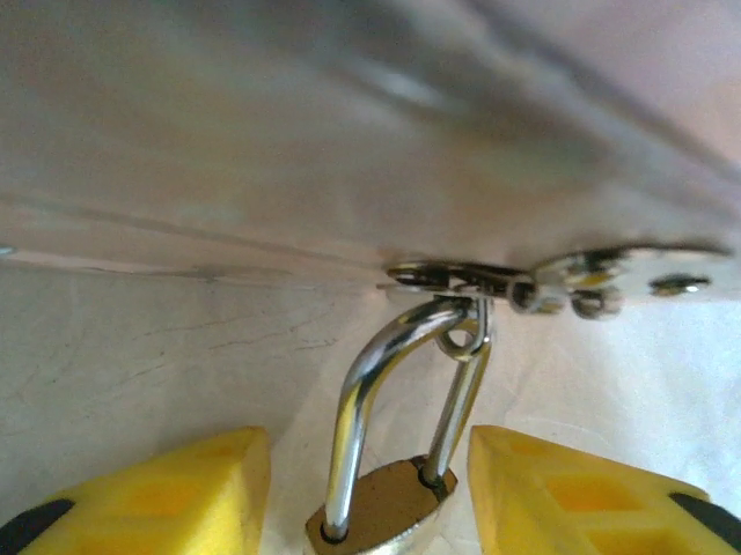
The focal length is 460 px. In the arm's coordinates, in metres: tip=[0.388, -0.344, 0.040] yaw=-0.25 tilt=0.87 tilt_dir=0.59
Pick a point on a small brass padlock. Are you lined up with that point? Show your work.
Small brass padlock: at (379, 517)
Spot straight below the gripper: (323, 438)
Offset right in the picture: about -0.003 m
Offset up in the picture: about -0.010 m
Picture right, in the arm's axes = (cos(yaw), sin(yaw)) = (cos(-0.25), sin(-0.25)) = (0.969, -0.247)
Picture up, in the arm's axes = (-sin(yaw), cos(yaw)) = (0.247, 0.969)
Move = offset right * picture right + offset up * picture up = -0.003 * (0.969, -0.247) + (-0.010) * (0.247, 0.969) = (-0.005, -0.009) m
Target = tip + move = (0.388, -0.344) + (-0.005, -0.009) = (0.383, -0.353) m
Length of the move = sqrt((-0.005)^2 + (-0.009)^2) = 0.010 m
Lined up (within 0.02 m)? 0.010 < 0.02, so yes
